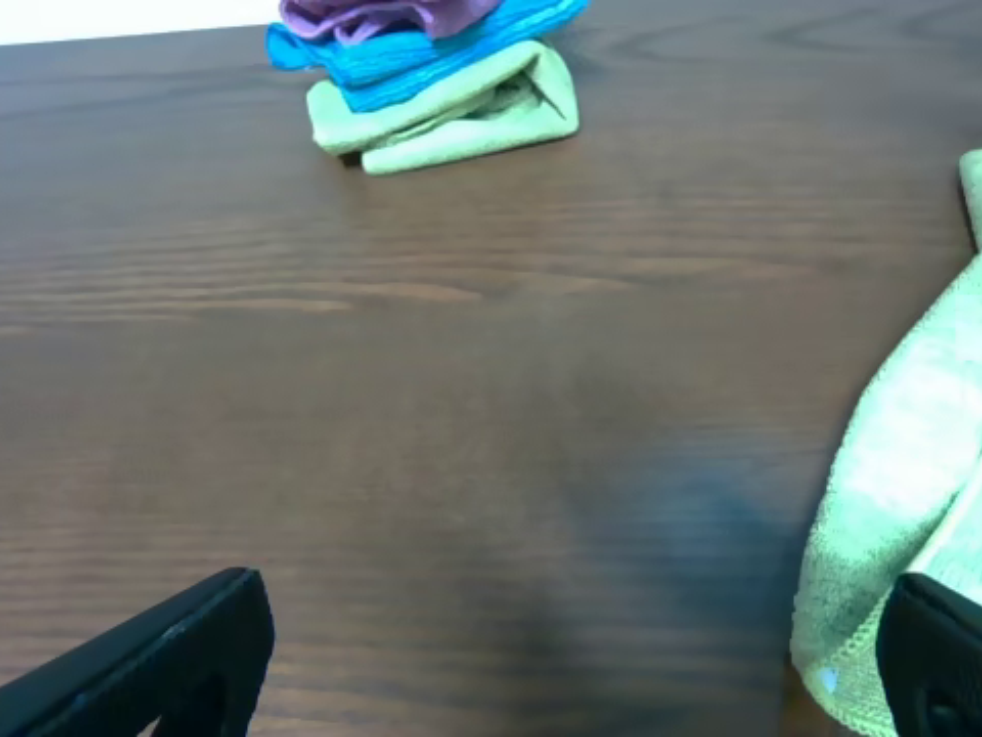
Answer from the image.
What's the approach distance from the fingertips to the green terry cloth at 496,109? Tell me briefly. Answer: Around 34.8 centimetres to go.
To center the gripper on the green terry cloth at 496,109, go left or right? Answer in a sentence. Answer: That's left.
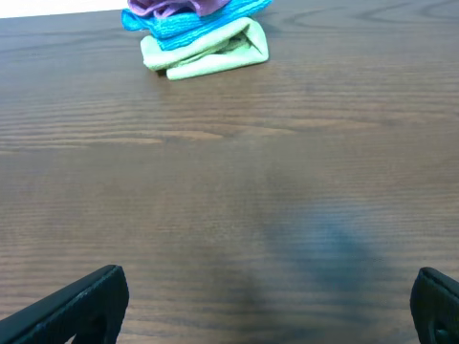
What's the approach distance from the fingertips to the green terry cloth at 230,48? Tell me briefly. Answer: Around 34.8 centimetres to go.
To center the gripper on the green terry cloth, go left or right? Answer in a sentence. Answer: That's left.
